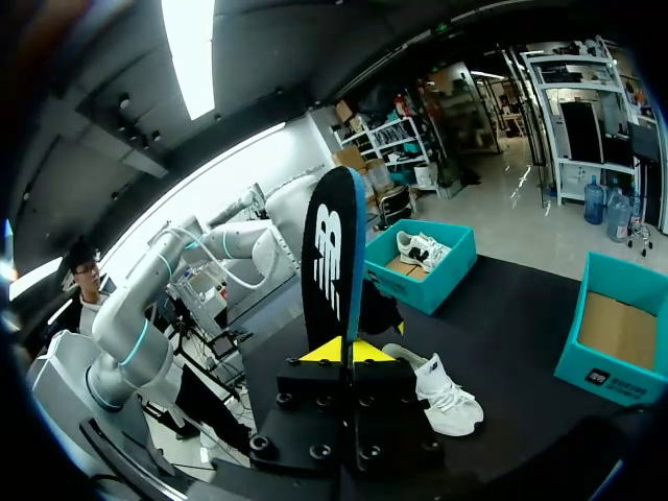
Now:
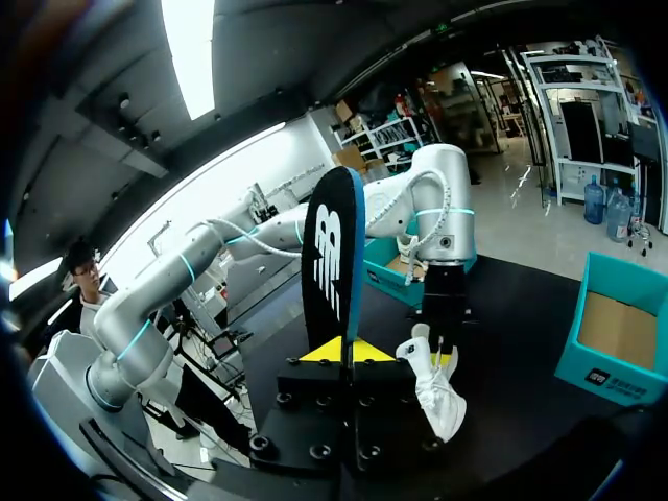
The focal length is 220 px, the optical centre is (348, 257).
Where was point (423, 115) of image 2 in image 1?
[423, 115]
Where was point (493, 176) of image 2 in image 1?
[493, 177]
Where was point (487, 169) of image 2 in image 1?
[487, 169]
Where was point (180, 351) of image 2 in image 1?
[179, 351]
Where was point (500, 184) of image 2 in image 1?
[500, 184]
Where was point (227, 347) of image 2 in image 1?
[227, 347]
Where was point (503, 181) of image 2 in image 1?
[503, 181]
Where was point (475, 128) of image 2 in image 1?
[475, 129]
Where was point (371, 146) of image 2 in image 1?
[371, 146]
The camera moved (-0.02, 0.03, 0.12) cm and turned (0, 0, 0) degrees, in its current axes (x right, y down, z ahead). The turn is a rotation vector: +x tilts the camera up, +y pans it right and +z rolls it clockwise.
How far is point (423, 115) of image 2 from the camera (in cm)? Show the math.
In image 1: (423, 115)
Lens distortion: too large to triangulate
Estimated depth ~ 262.4 cm
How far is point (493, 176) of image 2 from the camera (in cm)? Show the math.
In image 1: (493, 177)
Lens distortion: too large to triangulate
Estimated depth ~ 303.2 cm
